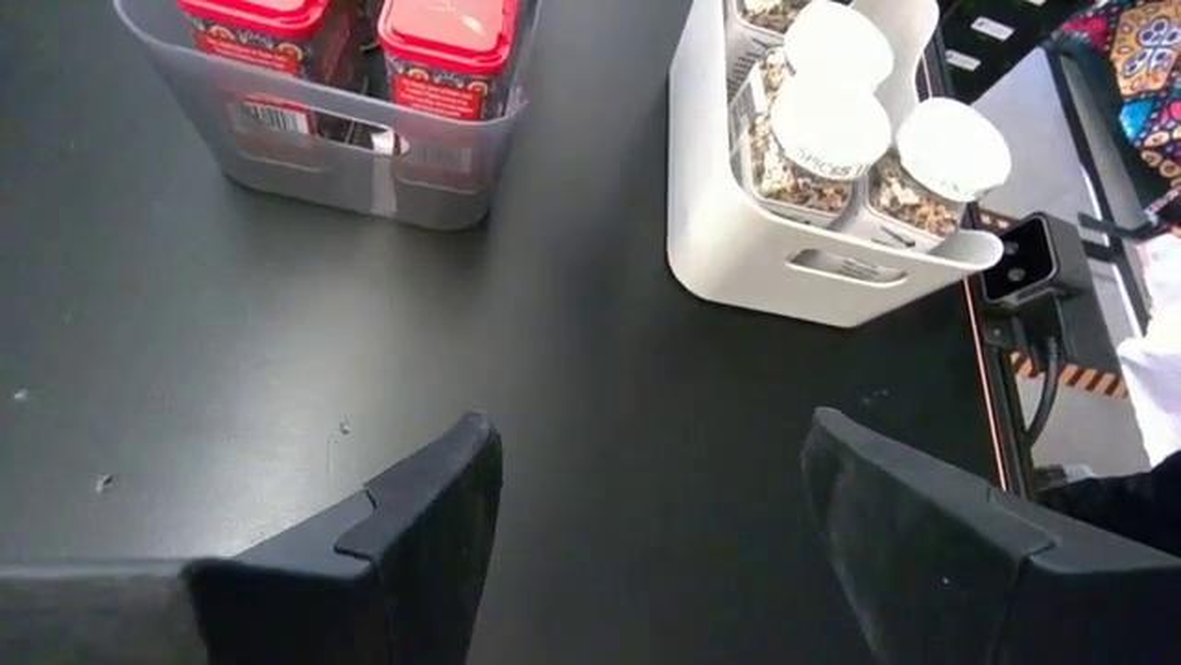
Could you tell me the width of the white-capped spice jar @ (x=814, y=145) (centimetres)? 4.3 cm
I'd like the distance from the camera to the white-capped spice jar @ (x=814, y=145). Report lengths in centimetres. I'd estimate 22.3 cm.
Any idea how wide the white cap @ (x=953, y=148) is (centimetres)? Something like 4.3 cm.
Please report the distance between the lens and the white cap @ (x=953, y=148). Report lengths in centimetres. Estimated at 23.9 cm.
